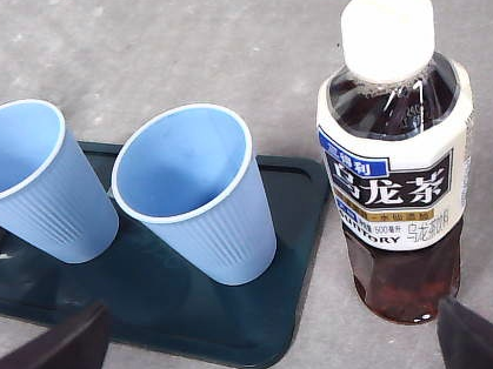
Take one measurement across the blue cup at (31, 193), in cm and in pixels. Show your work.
True size: about 7.5 cm
Endpoints: (10, 230), (68, 131)
Size in pixels = sqrt((68 - 10)^2 + (230 - 131)^2) = 115 px
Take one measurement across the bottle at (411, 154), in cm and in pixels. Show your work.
True size: about 5.7 cm
Endpoints: (324, 149), (470, 158)
Size in pixels = sqrt((470 - 324)^2 + (158 - 149)^2) = 146 px
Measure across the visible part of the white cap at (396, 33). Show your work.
True size: about 3.0 cm
Endpoints: (343, 36), (433, 31)
Size in pixels = sqrt((433 - 343)^2 + (36 - 31)^2) = 90 px
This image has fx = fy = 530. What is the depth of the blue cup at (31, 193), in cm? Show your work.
Depth = focal length * true size / size in pixels = 530 * 7.5 / 115 = 34.6 cm
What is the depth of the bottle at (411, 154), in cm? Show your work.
Depth = focal length * true size / size in pixels = 530 * 5.7 / 146 = 20.7 cm
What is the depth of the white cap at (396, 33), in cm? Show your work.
Depth = focal length * true size / size in pixels = 530 * 3.0 / 90 = 17.7 cm
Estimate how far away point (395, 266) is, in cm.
26.2
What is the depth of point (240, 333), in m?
0.341
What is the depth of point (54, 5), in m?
0.617
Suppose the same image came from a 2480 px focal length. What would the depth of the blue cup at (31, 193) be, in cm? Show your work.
Depth = focal length * true size / size in pixels = 2480 * 7.5 / 115 = 161.7 cm
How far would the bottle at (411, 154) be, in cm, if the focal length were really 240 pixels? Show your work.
Depth = focal length * true size / size in pixels = 240 * 5.7 / 146 = 9.4 cm
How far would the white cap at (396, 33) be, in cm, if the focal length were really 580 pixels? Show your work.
Depth = focal length * true size / size in pixels = 580 * 3.0 / 90 = 19.3 cm
